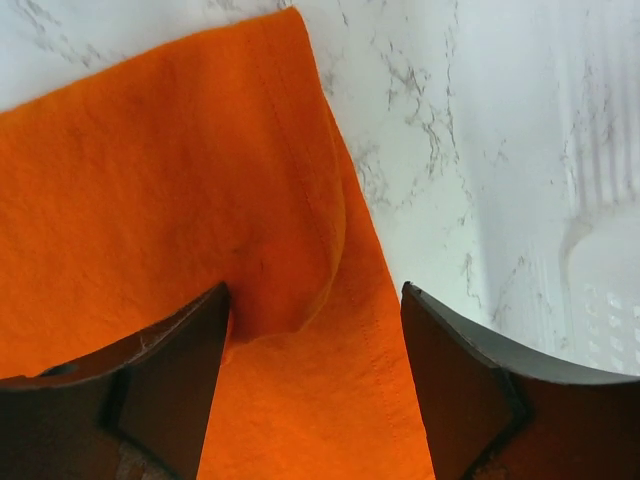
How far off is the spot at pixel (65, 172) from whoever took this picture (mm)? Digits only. 126
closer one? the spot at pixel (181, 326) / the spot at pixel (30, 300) spot at pixel (181, 326)
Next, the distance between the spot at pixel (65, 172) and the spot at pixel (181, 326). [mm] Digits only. 69
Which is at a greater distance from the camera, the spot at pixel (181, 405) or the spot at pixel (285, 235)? spot at pixel (285, 235)
